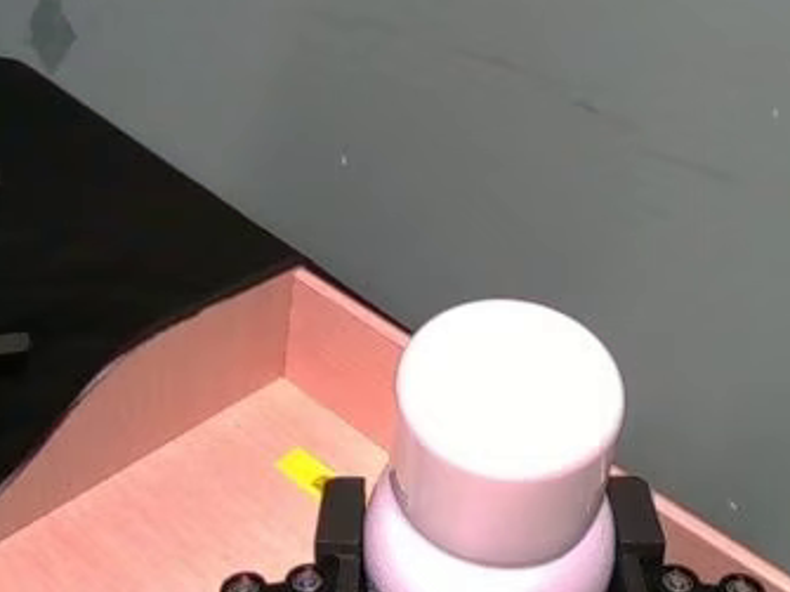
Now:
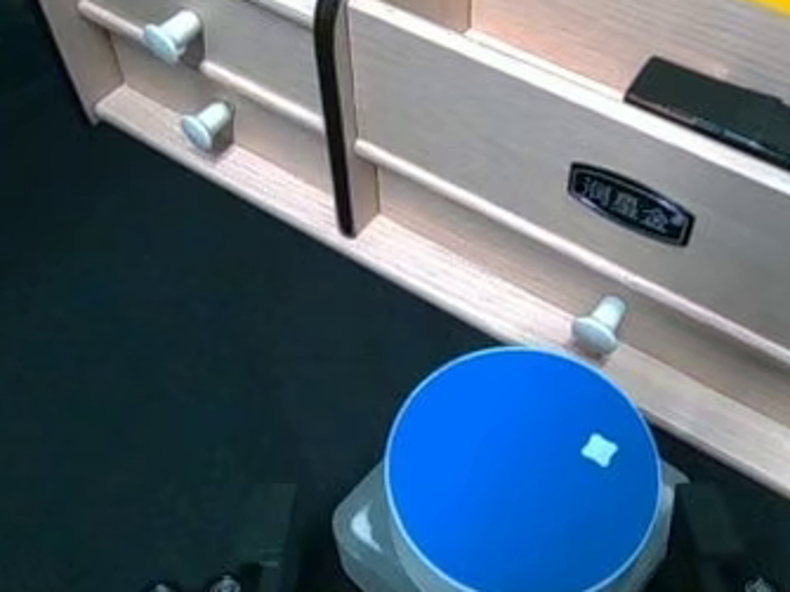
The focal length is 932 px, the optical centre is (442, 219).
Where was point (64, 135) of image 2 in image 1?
out of view
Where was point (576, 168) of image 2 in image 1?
out of view
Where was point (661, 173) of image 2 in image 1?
out of view
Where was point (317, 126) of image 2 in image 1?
out of view
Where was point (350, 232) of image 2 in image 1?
out of view
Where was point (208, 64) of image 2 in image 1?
out of view
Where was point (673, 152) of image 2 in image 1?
out of view
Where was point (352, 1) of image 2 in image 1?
out of view
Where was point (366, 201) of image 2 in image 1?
out of view
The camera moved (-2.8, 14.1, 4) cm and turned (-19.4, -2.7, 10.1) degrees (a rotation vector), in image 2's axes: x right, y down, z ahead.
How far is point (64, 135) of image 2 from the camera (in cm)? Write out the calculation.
Same point in image 1: out of view, so can't triangulate
Depth by eye ≈ 31.1 cm
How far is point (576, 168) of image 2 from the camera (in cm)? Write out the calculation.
Same point in image 1: out of view, so can't triangulate
Depth by eye ≈ 20.7 cm
